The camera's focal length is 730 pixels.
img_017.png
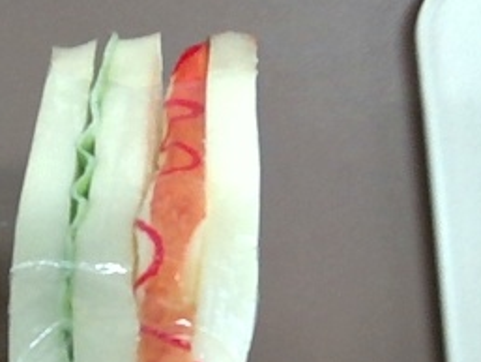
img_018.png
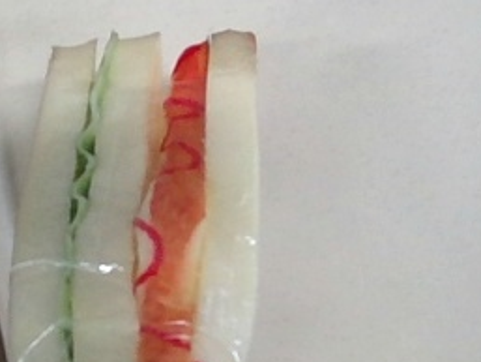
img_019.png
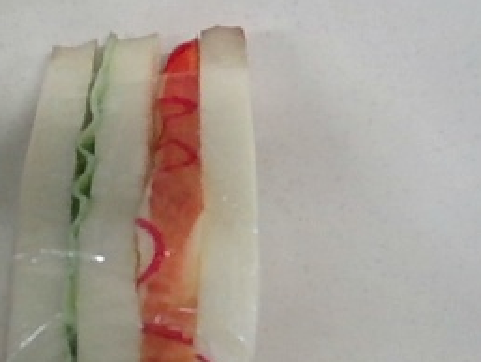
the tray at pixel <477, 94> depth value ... 201 mm
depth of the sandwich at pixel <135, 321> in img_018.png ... 133 mm
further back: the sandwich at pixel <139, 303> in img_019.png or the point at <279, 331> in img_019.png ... The point at <279, 331> in img_019.png
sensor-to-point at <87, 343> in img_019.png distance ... 128 mm
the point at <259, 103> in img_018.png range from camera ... 244 mm
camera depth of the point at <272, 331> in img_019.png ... 210 mm
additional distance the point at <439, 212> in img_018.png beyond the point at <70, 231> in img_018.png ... 114 mm
